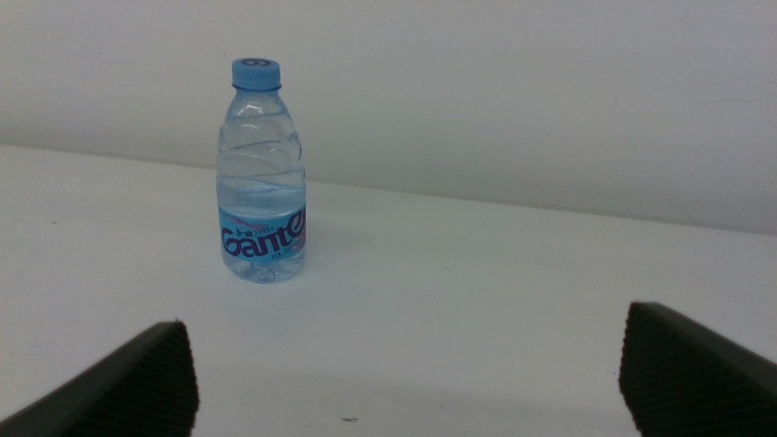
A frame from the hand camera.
[request] Tell me how far the end effector's fingertips are from the bottle.
[reply] 288 millimetres
